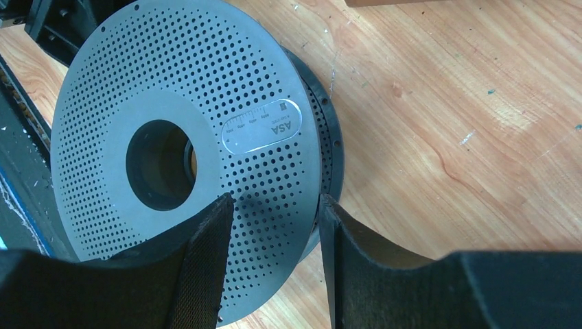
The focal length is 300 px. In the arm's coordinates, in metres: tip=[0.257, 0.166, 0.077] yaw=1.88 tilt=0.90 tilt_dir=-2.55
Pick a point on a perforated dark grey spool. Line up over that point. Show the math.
Perforated dark grey spool: at (134, 85)
Going straight down, the gripper lands at: (276, 201)
Error right in the picture ~ -0.091 m
Error up in the picture ~ 0.066 m
Picture right, in the arm's axes = (cos(yaw), sin(yaw)) = (cos(1.88), sin(1.88)) = (-0.304, 0.953)
Picture up, in the arm's axes = (-sin(yaw), cos(yaw)) = (-0.953, -0.304)
Move = error right * picture right + error up * picture up = -0.091 * (-0.304, 0.953) + 0.066 * (-0.953, -0.304) = (-0.035, -0.107) m
Goal = tip + move = (0.257, 0.166) + (-0.035, -0.107) = (0.222, 0.059) m
Distance to move = sqrt((-0.035)**2 + (-0.107)**2) = 0.113 m
Lined up before the move (within 0.02 m)? 0.113 >= 0.02, so no
